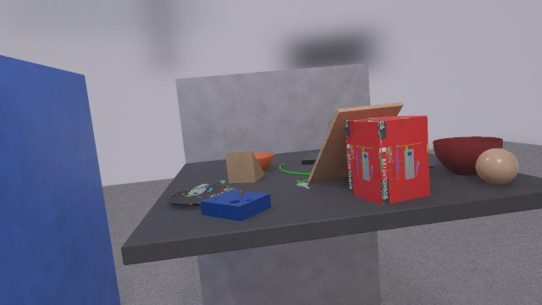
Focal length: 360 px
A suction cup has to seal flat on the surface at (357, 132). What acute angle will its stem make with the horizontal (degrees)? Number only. 0
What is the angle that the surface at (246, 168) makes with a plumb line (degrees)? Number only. 0
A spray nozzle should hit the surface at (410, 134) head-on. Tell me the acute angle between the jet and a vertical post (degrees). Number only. 90
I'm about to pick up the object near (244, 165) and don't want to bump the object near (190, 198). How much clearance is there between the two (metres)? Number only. 0.075
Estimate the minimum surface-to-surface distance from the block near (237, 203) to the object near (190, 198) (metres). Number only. 0.011
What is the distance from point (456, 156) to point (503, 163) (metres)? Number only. 0.100
